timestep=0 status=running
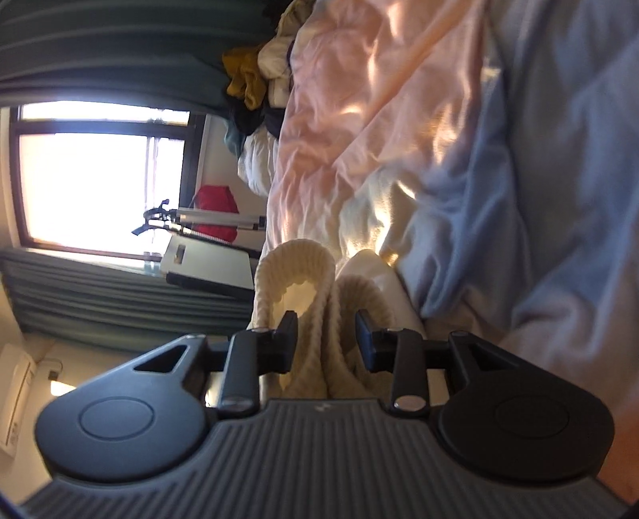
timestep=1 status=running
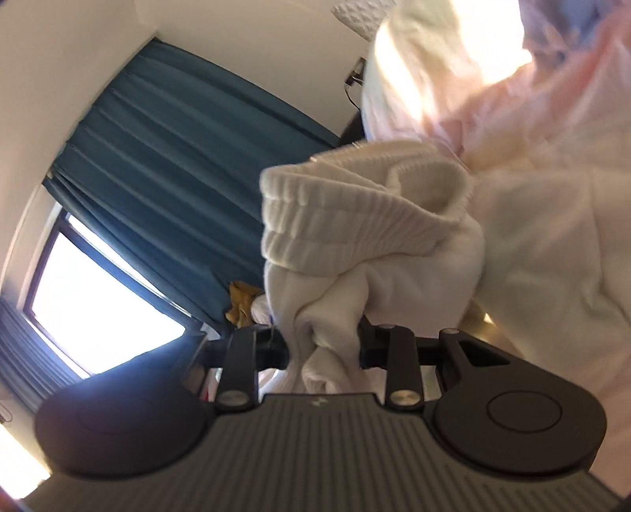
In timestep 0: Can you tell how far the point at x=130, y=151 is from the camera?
1.39m
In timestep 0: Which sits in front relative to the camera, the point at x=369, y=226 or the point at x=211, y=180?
the point at x=369, y=226
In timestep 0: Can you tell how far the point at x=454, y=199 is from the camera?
0.17m
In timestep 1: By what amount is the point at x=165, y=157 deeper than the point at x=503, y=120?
1.30m
